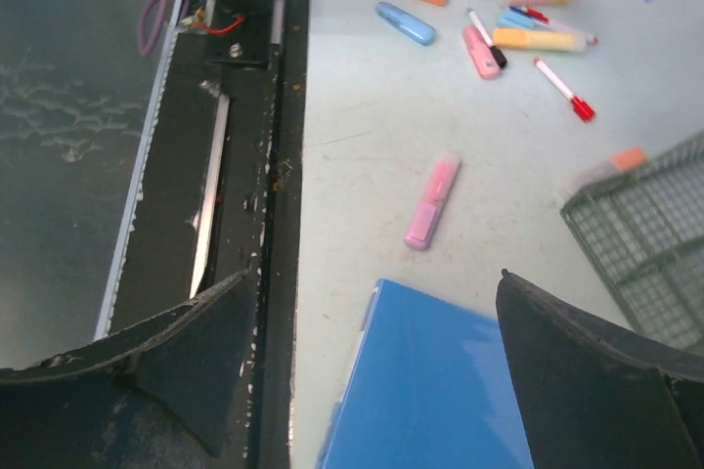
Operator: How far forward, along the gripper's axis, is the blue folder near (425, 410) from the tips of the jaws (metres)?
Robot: 0.022 m
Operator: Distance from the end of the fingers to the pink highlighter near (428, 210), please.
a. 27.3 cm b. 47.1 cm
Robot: a
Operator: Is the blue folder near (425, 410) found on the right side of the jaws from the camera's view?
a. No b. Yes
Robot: b
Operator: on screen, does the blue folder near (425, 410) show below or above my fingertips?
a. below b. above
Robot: a
